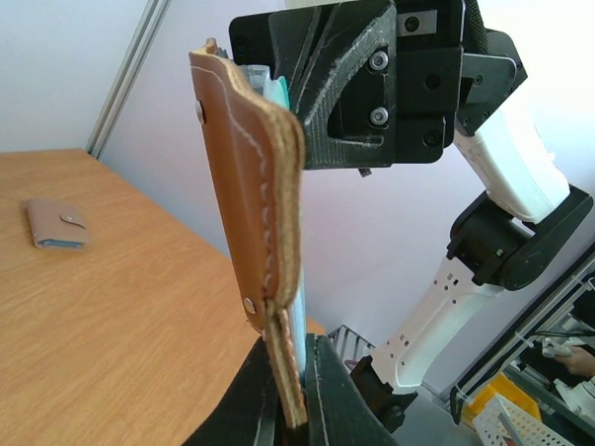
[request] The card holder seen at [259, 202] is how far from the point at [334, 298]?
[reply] 0.837 metres or so.
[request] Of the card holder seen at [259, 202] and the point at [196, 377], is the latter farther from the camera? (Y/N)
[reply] Y.
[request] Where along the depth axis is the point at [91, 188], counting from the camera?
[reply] It's 0.777 metres away.
